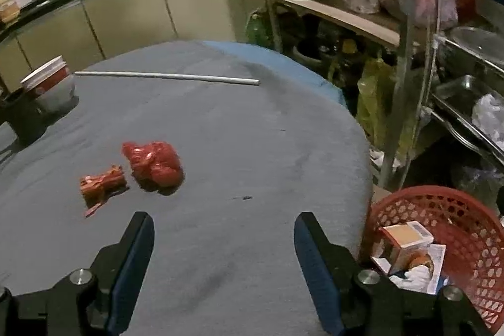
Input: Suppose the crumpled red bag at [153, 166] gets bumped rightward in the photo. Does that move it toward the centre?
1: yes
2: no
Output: 1: yes
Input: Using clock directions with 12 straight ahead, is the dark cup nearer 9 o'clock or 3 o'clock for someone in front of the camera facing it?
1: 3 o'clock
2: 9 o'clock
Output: 1: 3 o'clock
